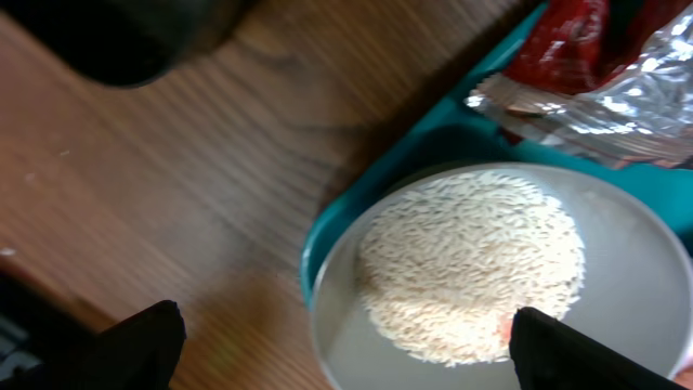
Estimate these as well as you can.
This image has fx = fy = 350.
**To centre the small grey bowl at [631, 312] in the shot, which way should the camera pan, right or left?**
Right.

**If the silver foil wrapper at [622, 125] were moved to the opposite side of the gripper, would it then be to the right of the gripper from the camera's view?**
No.

